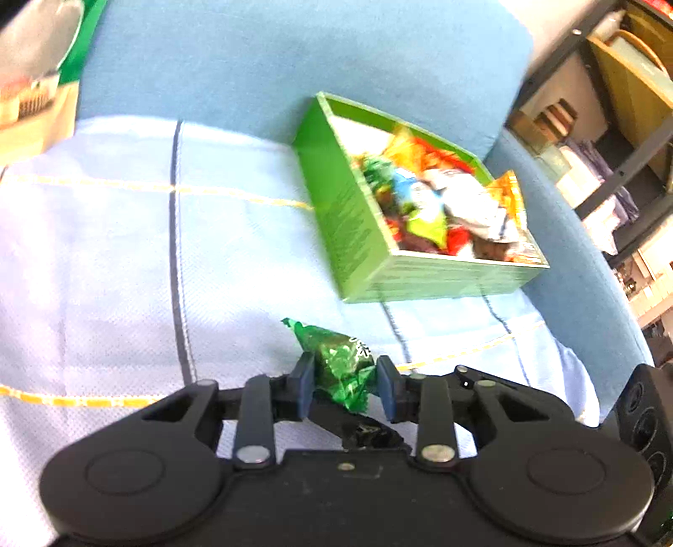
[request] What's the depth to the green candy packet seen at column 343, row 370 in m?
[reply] 0.13 metres.
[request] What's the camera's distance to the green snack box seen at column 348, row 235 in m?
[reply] 0.23 metres.
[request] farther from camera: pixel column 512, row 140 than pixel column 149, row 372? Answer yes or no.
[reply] Yes.
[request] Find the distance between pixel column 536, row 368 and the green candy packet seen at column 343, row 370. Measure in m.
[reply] 0.29 metres.
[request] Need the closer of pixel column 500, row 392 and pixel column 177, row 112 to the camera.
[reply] Pixel column 500, row 392.
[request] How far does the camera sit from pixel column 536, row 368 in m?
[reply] 0.31 metres.
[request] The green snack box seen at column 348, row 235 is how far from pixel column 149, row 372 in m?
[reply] 0.16 metres.
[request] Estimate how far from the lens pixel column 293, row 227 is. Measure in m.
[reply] 0.25 metres.
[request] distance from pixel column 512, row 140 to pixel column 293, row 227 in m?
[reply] 0.43 metres.
